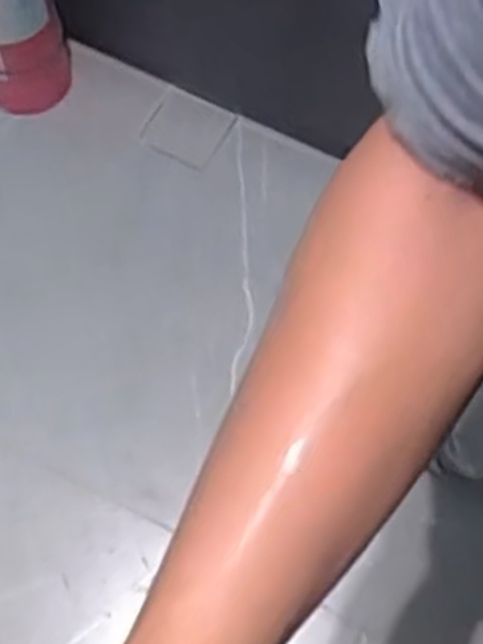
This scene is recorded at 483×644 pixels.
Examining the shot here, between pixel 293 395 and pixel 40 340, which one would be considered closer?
pixel 293 395

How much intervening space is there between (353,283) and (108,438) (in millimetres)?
1076

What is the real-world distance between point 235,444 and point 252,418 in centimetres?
1.1

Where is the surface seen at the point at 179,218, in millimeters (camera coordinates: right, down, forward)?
(-95, -160, 1554)

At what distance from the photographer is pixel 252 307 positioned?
4.785 ft

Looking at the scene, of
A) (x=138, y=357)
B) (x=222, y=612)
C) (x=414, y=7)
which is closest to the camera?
(x=222, y=612)

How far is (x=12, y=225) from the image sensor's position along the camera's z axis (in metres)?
1.593

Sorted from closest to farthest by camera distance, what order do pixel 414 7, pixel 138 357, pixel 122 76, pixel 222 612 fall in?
pixel 222 612 → pixel 414 7 → pixel 138 357 → pixel 122 76

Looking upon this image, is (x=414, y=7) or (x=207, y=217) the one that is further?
(x=207, y=217)

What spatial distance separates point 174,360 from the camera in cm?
144.5

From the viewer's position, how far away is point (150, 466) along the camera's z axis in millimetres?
1386

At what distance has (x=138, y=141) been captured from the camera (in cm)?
161.9

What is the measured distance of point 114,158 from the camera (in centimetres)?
161.6

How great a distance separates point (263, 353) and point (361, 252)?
0.053 metres

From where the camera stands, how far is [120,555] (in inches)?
53.44

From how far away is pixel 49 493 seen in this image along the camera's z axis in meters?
1.390

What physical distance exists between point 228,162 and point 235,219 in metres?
0.110

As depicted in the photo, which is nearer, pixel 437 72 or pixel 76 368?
pixel 437 72

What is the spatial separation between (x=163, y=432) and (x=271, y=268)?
11.12 inches

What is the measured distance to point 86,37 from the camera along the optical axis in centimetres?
163.0

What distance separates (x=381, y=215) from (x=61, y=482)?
108.7 centimetres

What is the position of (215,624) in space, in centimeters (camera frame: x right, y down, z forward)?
(-0.8, 9.7, 33.7)

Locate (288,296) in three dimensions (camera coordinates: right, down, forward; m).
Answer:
(0.018, -0.010, 0.386)
